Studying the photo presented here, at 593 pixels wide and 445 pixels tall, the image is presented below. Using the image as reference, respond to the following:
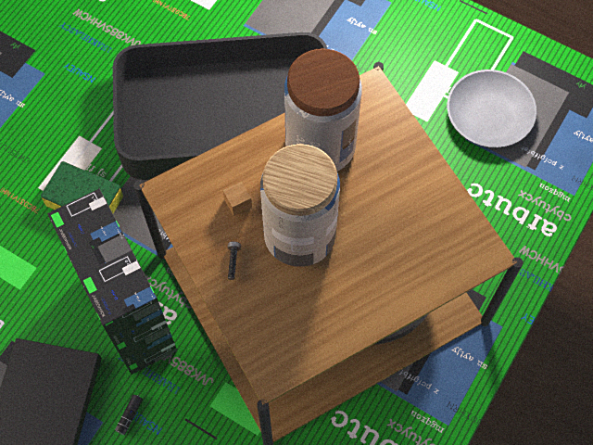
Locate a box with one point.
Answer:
(113, 280)

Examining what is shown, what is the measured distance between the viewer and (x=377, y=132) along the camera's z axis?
1181mm

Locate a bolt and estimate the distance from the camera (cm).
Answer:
[233, 259], 110.4 cm

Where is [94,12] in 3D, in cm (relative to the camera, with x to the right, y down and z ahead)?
(-30.7, -31.9, 151.0)

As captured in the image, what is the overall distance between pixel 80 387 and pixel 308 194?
18.04 inches

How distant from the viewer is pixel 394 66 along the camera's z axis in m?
1.47

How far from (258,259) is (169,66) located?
1.525ft

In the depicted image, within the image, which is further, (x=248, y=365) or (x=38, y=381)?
(x=38, y=381)

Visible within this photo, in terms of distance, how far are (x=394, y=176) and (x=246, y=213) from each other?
6.96 inches

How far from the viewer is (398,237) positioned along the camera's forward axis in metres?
1.13

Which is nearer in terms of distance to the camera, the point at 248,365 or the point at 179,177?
the point at 248,365

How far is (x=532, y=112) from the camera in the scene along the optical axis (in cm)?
141.5

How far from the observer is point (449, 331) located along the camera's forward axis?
4.264ft

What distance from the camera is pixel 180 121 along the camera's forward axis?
1.43 m

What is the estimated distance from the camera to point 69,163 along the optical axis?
4.494 ft

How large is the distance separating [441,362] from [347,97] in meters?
0.43

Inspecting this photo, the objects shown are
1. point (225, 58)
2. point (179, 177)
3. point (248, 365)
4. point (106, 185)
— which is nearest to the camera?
point (248, 365)

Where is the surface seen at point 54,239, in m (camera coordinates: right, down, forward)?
(-0.331, 0.023, 1.360)

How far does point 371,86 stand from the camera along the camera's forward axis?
3.957 feet
